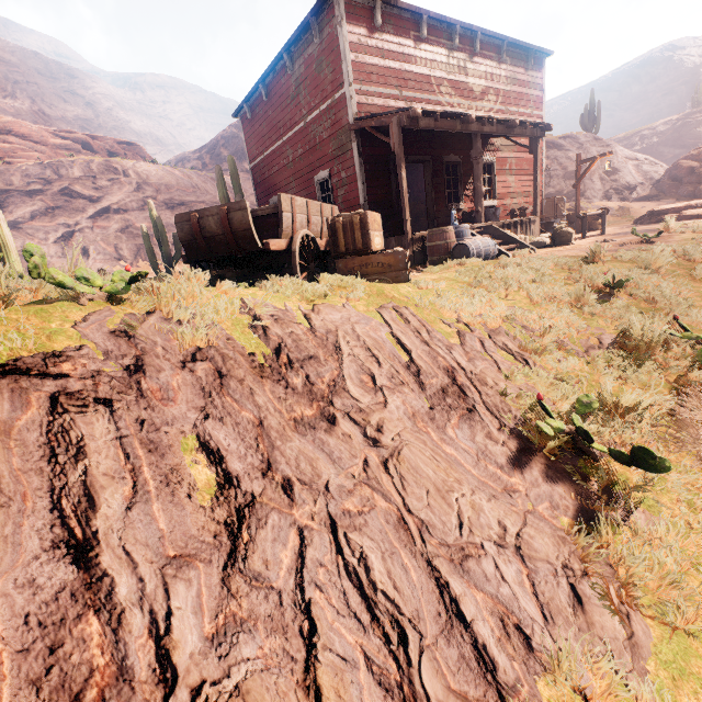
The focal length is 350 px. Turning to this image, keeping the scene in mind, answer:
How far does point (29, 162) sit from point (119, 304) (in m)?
45.9

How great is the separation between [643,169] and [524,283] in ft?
124

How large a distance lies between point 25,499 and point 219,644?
87 centimetres

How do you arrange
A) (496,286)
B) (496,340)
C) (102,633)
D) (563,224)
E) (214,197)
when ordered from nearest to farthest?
(102,633), (496,340), (496,286), (563,224), (214,197)

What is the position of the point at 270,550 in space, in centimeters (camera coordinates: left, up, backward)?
(37, -91, -160)

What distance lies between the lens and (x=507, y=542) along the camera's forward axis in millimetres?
2229

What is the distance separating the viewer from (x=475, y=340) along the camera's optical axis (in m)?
3.92

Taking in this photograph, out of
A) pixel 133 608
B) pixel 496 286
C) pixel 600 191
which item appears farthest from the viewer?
pixel 600 191

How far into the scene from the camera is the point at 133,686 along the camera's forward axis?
110cm

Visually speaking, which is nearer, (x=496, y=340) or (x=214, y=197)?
(x=496, y=340)

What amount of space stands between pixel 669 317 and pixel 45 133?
5485 cm

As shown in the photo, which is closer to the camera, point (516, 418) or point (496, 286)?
point (516, 418)

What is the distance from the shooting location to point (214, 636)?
1.30 m

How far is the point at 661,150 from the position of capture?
163 ft

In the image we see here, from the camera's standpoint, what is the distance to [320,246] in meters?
6.51

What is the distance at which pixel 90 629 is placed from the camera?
113cm

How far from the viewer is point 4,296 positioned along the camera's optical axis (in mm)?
2023

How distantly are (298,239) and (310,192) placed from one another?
8405mm

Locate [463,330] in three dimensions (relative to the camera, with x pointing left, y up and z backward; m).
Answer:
(-1.29, 0.23, -4.02)

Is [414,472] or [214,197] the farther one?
[214,197]

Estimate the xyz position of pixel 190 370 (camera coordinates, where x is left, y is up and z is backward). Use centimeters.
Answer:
(92, -11, -201)

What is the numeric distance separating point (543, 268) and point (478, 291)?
1.79m

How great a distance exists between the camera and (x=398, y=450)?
241 cm
